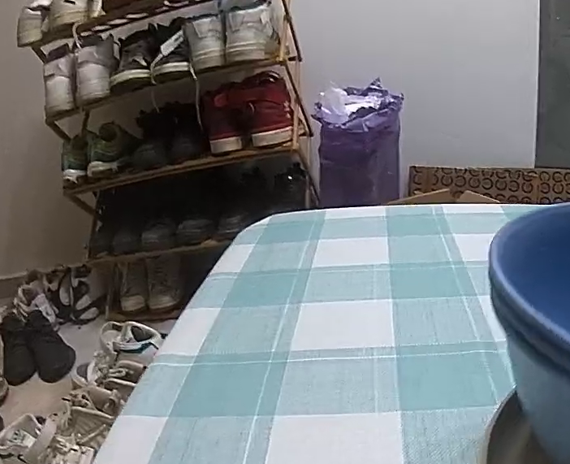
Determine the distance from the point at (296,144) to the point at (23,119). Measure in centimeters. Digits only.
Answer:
106.5
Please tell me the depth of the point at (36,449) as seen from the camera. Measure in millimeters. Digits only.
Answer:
767
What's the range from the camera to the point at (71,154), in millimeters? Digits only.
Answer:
1245
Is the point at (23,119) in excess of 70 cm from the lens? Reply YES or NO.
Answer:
YES
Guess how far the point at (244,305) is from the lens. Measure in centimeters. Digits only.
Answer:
43.7
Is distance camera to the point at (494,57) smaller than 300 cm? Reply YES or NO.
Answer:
YES
